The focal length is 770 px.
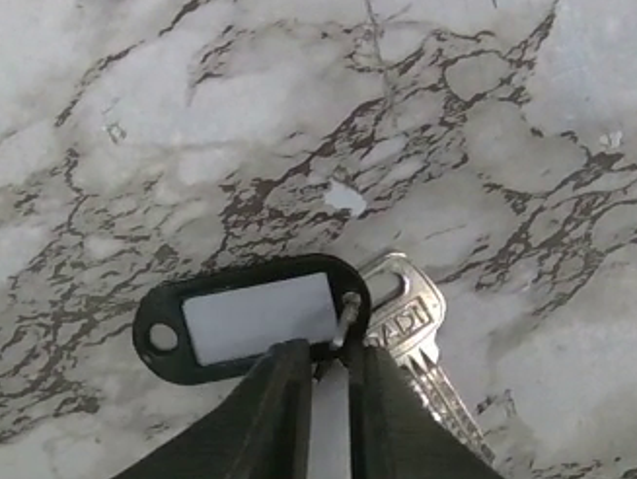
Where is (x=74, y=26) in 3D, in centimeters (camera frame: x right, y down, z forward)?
(-4.5, -4.0, 14.7)

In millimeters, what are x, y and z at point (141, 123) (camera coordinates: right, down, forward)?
(-34, -22, 151)

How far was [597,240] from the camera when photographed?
0.156 m

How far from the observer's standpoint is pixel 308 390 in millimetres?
150

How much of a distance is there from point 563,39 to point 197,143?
0.075m

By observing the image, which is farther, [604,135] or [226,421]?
[604,135]

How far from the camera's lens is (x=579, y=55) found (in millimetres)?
149

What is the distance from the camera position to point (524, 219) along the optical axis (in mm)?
155

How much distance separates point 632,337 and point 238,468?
10.8cm

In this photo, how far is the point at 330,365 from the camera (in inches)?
6.26

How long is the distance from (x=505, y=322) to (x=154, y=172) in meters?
0.078

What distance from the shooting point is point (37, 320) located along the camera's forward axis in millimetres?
157

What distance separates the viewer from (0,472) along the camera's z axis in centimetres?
16.3

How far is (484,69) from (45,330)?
10.2cm

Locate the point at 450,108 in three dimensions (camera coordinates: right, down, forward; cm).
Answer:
(2.6, -2.6, 15.1)

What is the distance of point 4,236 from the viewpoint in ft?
0.506

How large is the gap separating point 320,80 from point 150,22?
34mm

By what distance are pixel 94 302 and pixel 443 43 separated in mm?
87

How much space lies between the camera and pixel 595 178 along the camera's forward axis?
0.154 meters

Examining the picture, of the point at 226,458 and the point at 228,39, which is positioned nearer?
the point at 226,458
